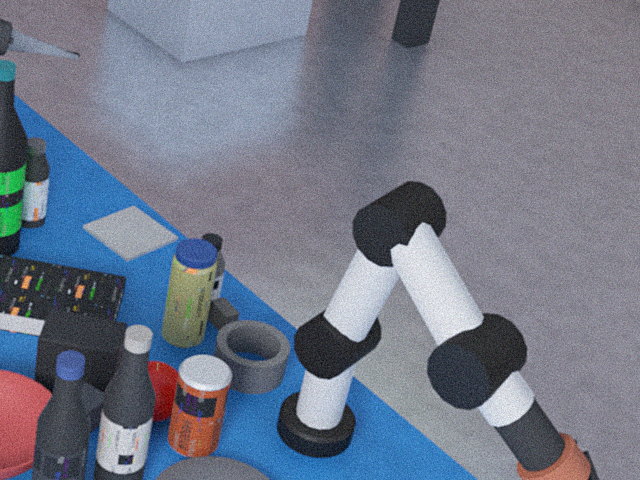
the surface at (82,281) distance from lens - 6.1 ft
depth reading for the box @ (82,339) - 5.5 ft
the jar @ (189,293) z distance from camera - 5.8 ft
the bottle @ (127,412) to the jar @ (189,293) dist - 1.0 ft
